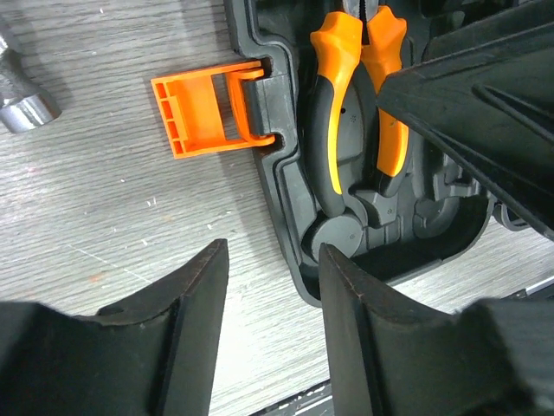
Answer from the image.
Q: A horizontal scan of the image sees the pliers at (338, 42) before the hammer at (28, 107). At which edge, right or left, does the scan finish?
A: left
Q: Placing a thin print of this photo face down on a lightbox and looking down through the paper, which side would the black case at (412, 231) appear on: right or left?
A: left
Q: Which appears later when sweeping across the photo from left to right, the hammer at (28, 107) or the pliers at (338, 42)?
A: the pliers
Q: Would the black case at (412, 231) mostly fit inside a crop of the image's right half?
A: yes
